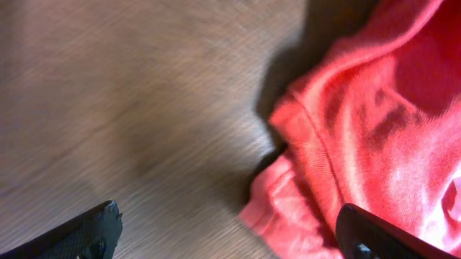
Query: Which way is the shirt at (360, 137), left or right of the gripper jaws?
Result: Right
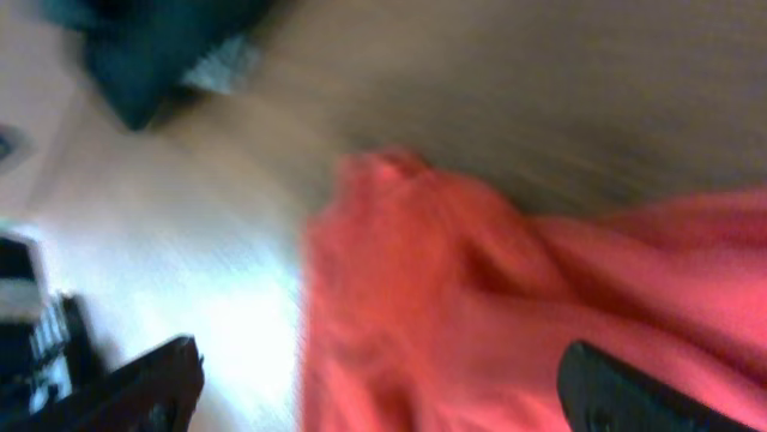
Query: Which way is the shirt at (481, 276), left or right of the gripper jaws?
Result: Right
